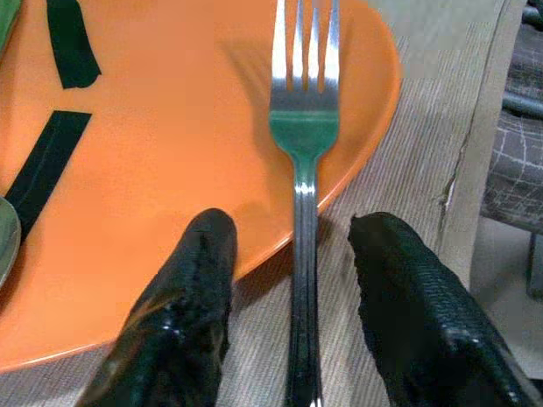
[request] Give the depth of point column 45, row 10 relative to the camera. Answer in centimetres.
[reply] 17.6
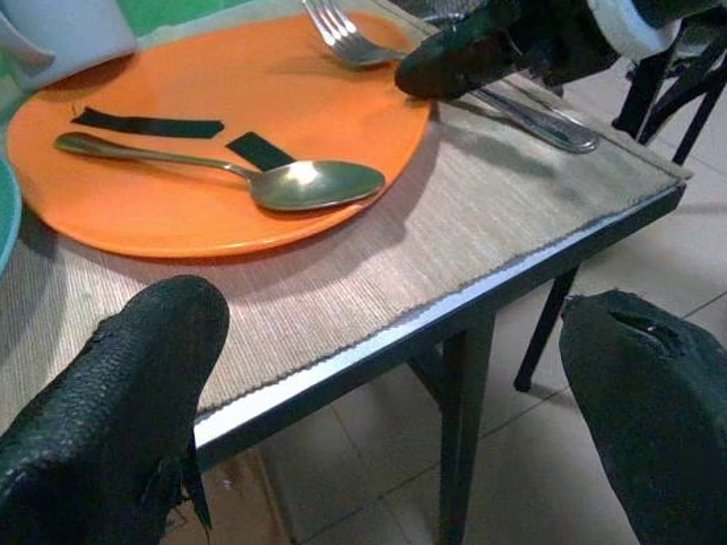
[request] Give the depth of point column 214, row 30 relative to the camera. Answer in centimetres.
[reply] 35.7
